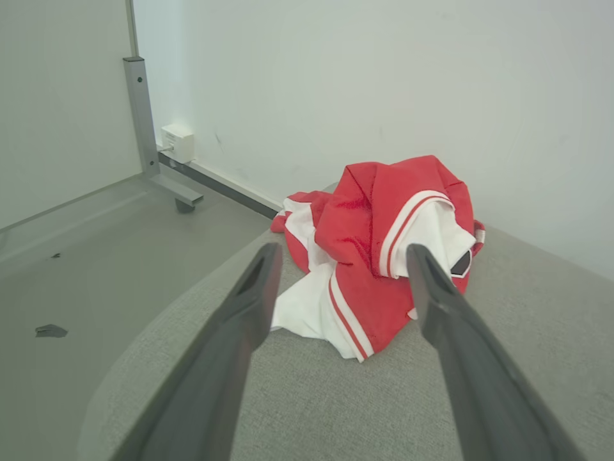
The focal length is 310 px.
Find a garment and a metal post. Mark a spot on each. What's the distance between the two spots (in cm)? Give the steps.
Garment: pixel (371, 218), depth ≈ 31.2 cm
Metal post: pixel (141, 115), depth ≈ 73.7 cm
Difference in the image plane ≈ 57.9 cm
Depth difference = 73.7 - 31.2 = 42.5 cm
Straight-line distance = √(difference in the image plane² + depth difference²) = √(57.9² + 42.5²) = 71.8 cm
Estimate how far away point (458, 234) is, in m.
0.336
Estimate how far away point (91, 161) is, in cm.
70.3
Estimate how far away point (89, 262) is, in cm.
67.4
